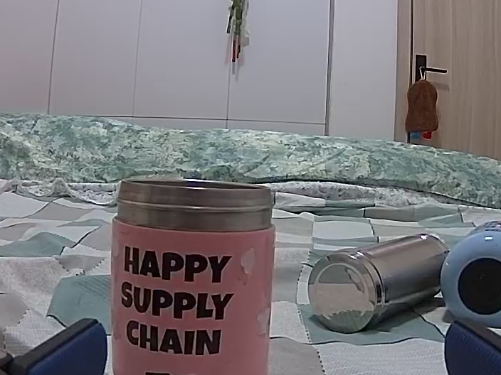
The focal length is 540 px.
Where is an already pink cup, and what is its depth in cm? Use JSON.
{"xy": [194, 245], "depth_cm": 22.8}
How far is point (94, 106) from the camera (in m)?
2.322
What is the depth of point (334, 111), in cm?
231.0
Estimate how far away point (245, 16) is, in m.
2.282
